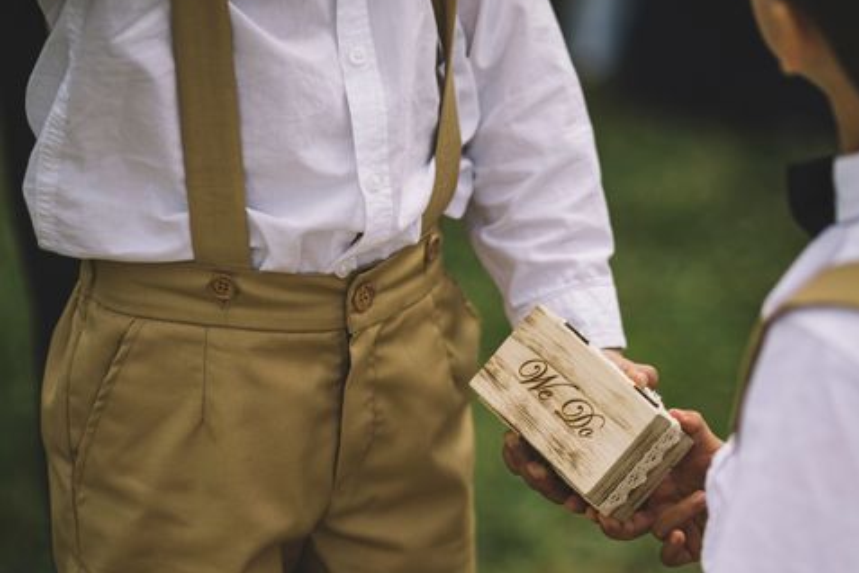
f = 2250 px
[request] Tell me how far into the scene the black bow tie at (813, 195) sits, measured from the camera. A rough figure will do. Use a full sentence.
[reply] The distance from the camera to the black bow tie at (813, 195) is 1.3 metres.
